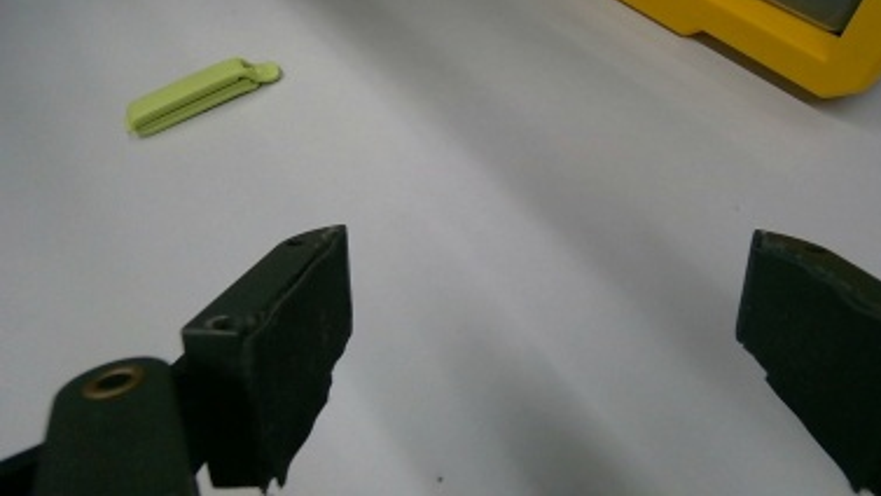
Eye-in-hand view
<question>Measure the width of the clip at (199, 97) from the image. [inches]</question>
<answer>Just about 0.7 in.</answer>
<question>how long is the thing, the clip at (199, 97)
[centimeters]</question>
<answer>around 6.6 cm</answer>
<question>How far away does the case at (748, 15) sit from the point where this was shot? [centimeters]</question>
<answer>Somewhere near 20.9 cm.</answer>
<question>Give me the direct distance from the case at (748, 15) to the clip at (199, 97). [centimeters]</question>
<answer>About 23.7 cm.</answer>
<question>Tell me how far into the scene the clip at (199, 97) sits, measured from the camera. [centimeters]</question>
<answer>Maybe 22.3 cm.</answer>
